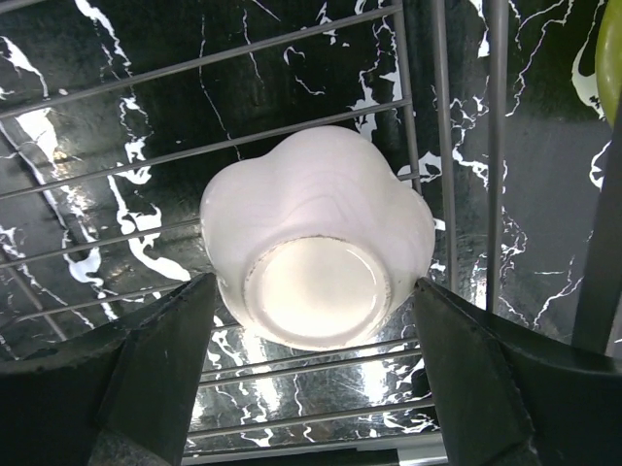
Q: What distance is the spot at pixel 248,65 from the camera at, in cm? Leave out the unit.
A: 15
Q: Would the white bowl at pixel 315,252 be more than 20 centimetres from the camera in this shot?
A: No
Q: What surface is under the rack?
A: It is a shiny black surface with white, marble-like veins.
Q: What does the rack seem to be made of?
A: The rack seems to be made of metal wire.
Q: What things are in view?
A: An upside-down white scalloped dish, a wire rack, dark gripper fingers, part of a green object
